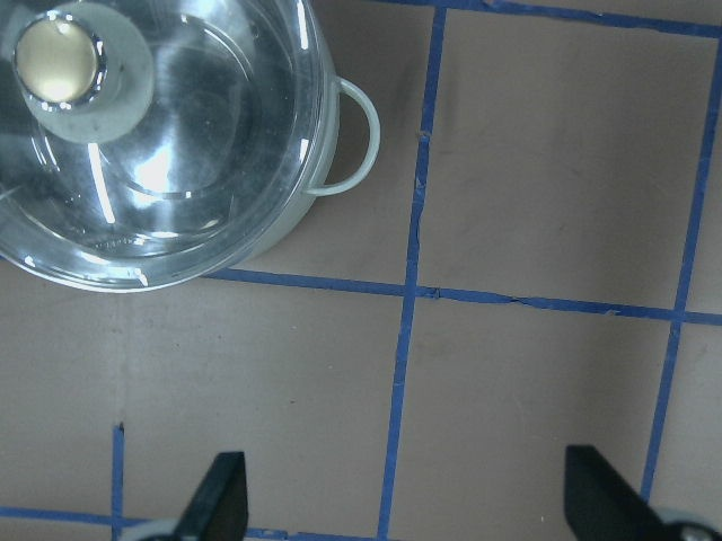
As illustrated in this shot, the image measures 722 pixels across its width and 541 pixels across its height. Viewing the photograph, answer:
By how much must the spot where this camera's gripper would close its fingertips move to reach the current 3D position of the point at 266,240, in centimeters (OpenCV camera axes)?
(-7.2, -7.6, 16.8)

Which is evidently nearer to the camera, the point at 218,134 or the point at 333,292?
the point at 218,134

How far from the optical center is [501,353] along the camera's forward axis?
0.46 metres

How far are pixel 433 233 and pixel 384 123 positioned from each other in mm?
100

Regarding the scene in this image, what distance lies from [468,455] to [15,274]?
0.43 metres

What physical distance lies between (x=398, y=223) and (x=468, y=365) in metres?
0.14

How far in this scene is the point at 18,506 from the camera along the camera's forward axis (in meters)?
0.48

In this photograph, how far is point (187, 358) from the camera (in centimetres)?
45.9

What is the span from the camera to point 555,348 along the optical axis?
45.9 cm

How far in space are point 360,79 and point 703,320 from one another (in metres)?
0.36

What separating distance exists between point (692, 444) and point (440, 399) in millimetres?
233

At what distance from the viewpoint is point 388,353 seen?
458 mm

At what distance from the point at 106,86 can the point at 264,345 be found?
26.1 centimetres

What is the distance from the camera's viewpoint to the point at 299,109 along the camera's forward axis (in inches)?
12.37

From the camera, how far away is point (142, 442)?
46.9cm

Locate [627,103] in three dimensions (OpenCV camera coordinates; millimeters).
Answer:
(218, -138, 431)

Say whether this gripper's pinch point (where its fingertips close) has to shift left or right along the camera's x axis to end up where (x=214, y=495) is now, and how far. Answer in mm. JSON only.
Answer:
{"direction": "left", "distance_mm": 46}

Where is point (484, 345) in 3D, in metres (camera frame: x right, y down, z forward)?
(0.106, 0.065, 0.458)

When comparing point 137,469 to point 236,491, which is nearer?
point 236,491

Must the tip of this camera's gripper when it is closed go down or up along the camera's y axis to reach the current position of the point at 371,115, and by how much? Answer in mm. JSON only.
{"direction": "up", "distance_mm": 151}

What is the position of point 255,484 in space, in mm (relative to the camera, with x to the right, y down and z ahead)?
(-97, 193, 474)

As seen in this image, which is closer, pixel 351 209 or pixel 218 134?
pixel 218 134

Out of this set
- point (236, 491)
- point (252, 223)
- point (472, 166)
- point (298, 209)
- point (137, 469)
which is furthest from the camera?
point (137, 469)

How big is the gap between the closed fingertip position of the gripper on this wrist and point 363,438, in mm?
323

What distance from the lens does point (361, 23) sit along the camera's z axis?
0.42 meters

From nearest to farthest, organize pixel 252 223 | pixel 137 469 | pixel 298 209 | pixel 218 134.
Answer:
pixel 252 223
pixel 298 209
pixel 218 134
pixel 137 469

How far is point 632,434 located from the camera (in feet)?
1.54
